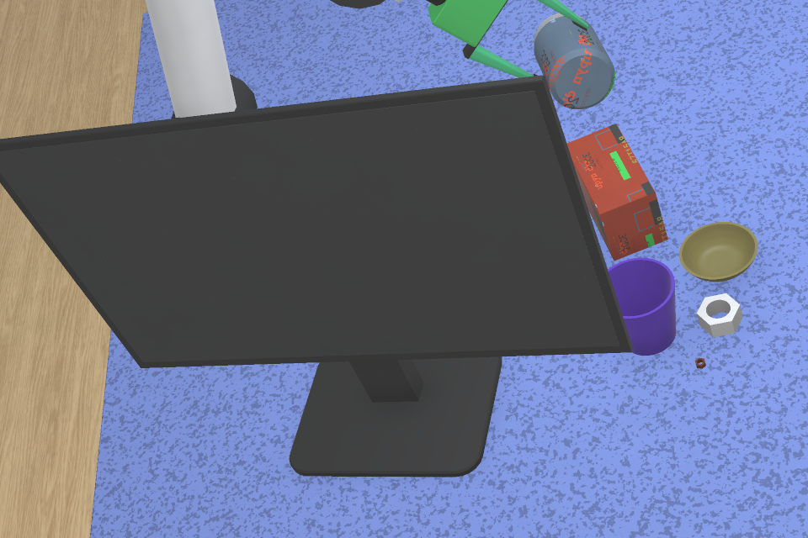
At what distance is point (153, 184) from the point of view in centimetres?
119.3

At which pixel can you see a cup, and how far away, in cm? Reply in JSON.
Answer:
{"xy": [642, 297], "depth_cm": 136.3}

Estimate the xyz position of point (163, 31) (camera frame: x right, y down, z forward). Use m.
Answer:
(-0.281, -0.278, 1.507)

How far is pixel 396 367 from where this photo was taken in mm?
1351

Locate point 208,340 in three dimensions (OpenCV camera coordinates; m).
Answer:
(-0.208, 0.076, 1.370)

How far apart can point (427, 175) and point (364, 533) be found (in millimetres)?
409

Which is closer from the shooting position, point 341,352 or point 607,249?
point 341,352

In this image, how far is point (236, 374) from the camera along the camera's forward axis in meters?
1.523

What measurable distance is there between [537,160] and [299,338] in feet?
1.247

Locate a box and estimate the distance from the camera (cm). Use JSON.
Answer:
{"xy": [617, 192], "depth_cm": 140.7}

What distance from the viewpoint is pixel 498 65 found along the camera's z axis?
1.509 m

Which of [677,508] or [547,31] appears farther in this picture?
[547,31]

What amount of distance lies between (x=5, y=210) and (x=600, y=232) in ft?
7.876

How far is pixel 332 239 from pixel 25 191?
30.4cm

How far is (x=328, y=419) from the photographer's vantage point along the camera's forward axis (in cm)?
141.5

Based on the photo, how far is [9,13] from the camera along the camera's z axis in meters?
4.253

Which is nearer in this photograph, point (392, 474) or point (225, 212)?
point (225, 212)

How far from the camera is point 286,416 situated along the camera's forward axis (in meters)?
1.451

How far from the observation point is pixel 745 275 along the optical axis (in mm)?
1373
